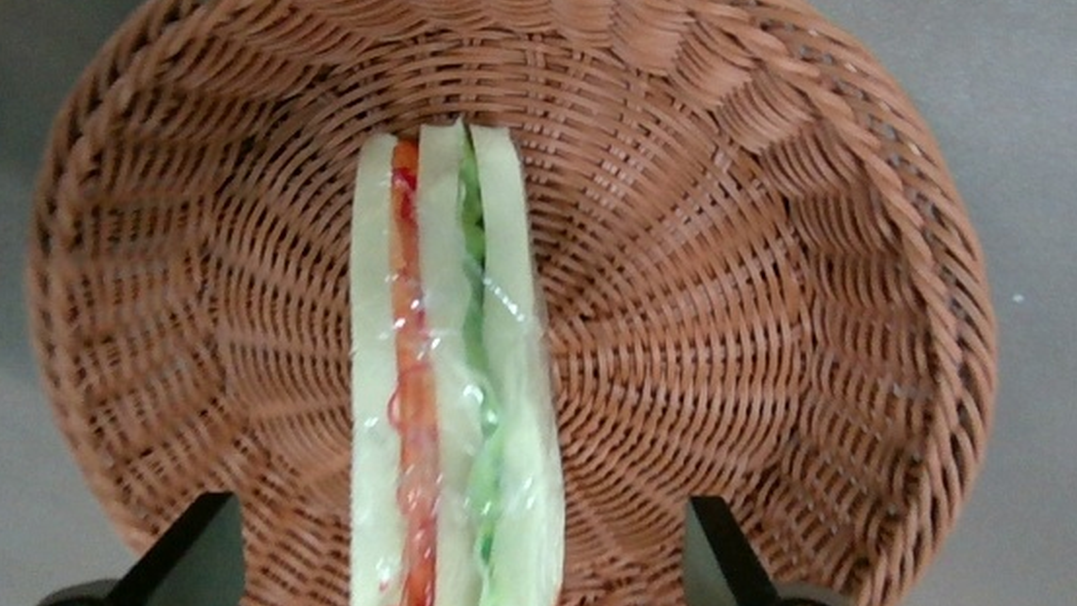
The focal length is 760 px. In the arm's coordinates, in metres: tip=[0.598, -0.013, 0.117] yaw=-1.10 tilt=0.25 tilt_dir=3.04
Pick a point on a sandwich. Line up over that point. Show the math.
Sandwich: pixel (450, 429)
Going straight down, the gripper lands at: (491, 431)
Error right in the picture: about -0.010 m
Error up in the picture: about 0.001 m
Picture right, in the arm's axes = (cos(yaw), sin(yaw)) = (cos(-1.10), sin(-1.10)) = (0.454, -0.891)
Picture up, in the arm's axes = (-sin(yaw), cos(yaw)) = (0.891, 0.454)
Move = error right * picture right + error up * picture up = -0.010 * (0.454, -0.891) + 0.001 * (0.891, 0.454) = (-0.004, 0.009) m
New position = tip + move = (0.598, -0.013) + (-0.004, 0.009) = (0.594, -0.004) m
Length of the move = sqrt((-0.004)^2 + 0.009^2) = 0.010 m
Lined up before the move (within 0.02 m)? 0.010 < 0.02, so yes
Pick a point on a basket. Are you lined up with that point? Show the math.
Basket: pixel (811, 371)
Going straight down, the gripper lands at: (491, 431)
Error right in the picture: about 0.095 m
Error up in the picture: about -0.018 m (measured parallel to the ground, though from here the point appears above the landing spot)
Picture right, in the arm's axes = (cos(yaw), sin(yaw)) = (cos(-1.10), sin(-1.10)) = (0.454, -0.891)
Picture up, in the arm's axes = (-sin(yaw), cos(yaw)) = (0.891, 0.454)
Move = error right * picture right + error up * picture up = 0.095 * (0.454, -0.891) + (-0.018) * (0.891, 0.454) = (0.027, -0.093) m
New position = tip + move = (0.598, -0.013) + (0.027, -0.093) = (0.625, -0.106) m
Length of the move = sqrt(0.027^2 + (-0.093)^2) = 0.097 m
Lined up (within 0.02 m)? 0.097 >= 0.02, so no
